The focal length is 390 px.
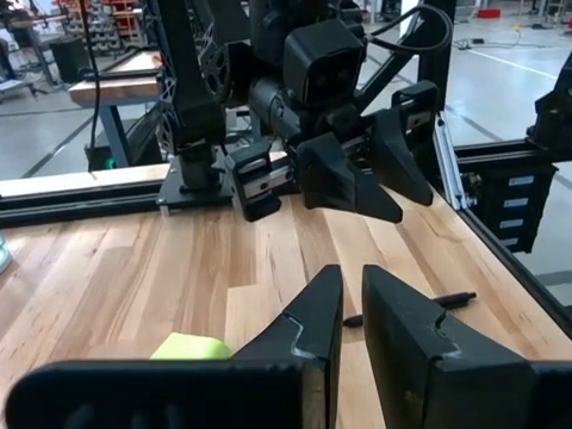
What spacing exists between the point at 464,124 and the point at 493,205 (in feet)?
8.67

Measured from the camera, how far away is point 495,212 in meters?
0.65

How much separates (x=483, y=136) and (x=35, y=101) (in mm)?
4806

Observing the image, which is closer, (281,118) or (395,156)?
(395,156)

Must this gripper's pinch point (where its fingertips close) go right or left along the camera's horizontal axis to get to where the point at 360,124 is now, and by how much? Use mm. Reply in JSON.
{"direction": "right", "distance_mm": 35}

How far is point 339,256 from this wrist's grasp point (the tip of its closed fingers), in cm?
36.6

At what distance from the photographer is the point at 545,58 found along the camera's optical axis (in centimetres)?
421.8

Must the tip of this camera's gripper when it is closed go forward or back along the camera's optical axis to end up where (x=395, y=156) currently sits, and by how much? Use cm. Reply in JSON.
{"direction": "forward", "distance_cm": 15.8}

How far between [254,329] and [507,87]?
13.928 feet

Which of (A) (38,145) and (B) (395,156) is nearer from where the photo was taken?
(B) (395,156)

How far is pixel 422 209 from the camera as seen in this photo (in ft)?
1.78

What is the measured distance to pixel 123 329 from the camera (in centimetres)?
40.6

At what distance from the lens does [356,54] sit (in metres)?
0.27

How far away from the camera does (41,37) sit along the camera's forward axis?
4.80m

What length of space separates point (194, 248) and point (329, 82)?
0.32 meters

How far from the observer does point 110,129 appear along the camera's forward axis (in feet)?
5.23

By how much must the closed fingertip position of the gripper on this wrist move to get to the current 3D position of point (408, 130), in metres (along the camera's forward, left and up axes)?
(0.199, -0.079, 0.088)

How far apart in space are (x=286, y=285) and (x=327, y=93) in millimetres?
230

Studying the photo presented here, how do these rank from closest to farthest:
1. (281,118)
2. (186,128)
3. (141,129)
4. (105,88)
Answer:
1. (281,118)
2. (186,128)
3. (105,88)
4. (141,129)

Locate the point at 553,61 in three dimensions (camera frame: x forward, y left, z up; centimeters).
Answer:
(413.8, -307.6, 176.6)

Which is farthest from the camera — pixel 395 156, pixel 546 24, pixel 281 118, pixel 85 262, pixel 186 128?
pixel 546 24

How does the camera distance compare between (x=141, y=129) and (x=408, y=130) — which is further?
(x=141, y=129)

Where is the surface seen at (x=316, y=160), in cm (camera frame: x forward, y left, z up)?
(26.3, -2.1, 3.7)

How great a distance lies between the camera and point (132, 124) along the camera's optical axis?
1785 millimetres

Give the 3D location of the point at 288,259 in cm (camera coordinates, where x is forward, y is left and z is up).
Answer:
(47.6, -0.5, -5.5)

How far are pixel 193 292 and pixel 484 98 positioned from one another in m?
3.81

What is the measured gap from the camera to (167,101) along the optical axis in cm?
57.2
